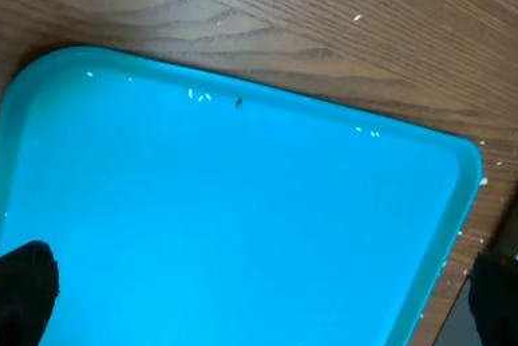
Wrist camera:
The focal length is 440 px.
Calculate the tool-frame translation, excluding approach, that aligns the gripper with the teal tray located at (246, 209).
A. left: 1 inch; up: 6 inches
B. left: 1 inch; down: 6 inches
B
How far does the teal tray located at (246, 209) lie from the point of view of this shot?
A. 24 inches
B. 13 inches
B
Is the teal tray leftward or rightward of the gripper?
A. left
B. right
A
